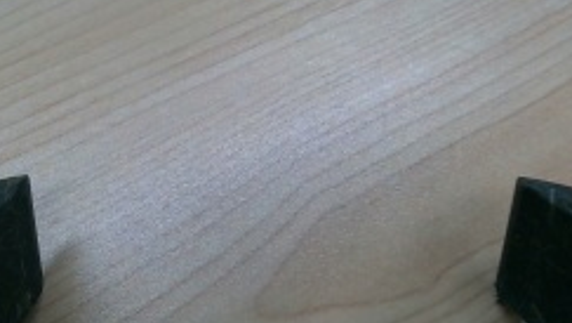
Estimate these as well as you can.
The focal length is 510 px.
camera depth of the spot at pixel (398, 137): 120 mm
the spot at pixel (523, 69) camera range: 133 mm
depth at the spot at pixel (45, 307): 93 mm
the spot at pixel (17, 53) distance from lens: 119 mm
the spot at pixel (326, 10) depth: 136 mm
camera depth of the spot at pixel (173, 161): 111 mm
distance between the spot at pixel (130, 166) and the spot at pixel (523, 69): 97 mm
